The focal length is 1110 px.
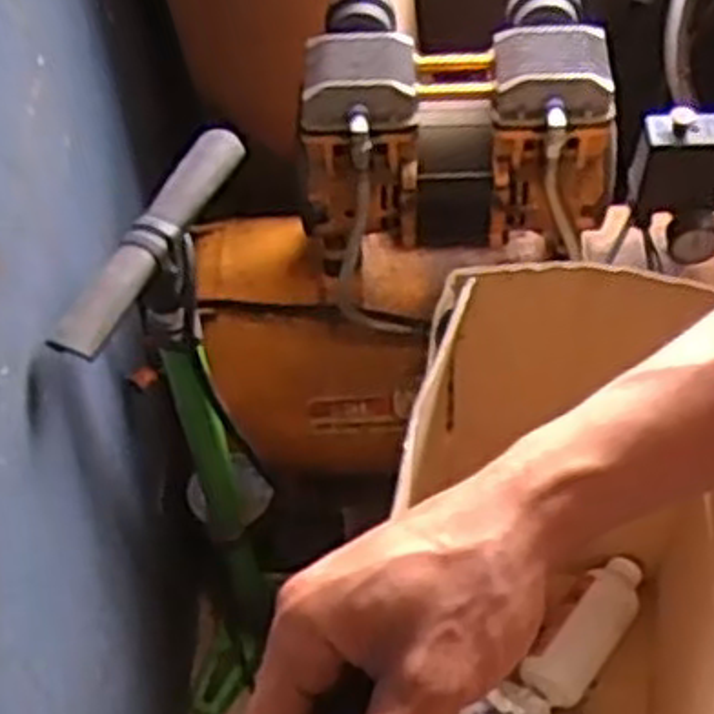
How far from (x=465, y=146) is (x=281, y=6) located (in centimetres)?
29.0

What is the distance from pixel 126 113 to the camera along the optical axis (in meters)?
1.10

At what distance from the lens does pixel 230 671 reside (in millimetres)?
1275

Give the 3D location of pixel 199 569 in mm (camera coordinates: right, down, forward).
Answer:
(-185, 250, 1294)

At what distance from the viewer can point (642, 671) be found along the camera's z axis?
121.2 cm

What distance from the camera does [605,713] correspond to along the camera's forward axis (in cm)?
119.9

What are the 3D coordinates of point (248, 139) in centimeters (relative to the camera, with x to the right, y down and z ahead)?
(-12.2, -24.4, 127.3)

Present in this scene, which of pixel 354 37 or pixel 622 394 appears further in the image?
pixel 354 37

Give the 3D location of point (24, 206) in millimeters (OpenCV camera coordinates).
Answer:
(-229, -103, 773)

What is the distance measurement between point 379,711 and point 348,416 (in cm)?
84.1

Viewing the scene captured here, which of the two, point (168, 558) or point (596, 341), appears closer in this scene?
point (596, 341)

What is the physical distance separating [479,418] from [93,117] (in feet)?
1.43

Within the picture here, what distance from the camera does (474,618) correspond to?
35.3cm

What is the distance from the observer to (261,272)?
1207 mm

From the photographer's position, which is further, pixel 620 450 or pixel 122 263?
pixel 122 263

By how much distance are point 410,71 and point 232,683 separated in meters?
0.71

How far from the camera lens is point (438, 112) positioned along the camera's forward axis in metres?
1.02

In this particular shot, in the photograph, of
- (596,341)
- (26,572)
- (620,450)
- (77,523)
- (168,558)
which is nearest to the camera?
(620,450)

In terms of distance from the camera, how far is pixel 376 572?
358mm

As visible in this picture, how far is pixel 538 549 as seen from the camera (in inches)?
14.38

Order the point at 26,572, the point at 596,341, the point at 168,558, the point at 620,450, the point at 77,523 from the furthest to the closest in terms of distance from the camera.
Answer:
the point at 168,558 > the point at 596,341 > the point at 77,523 > the point at 26,572 > the point at 620,450

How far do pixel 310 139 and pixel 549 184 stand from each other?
8.59 inches

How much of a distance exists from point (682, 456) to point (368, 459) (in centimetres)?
86.7
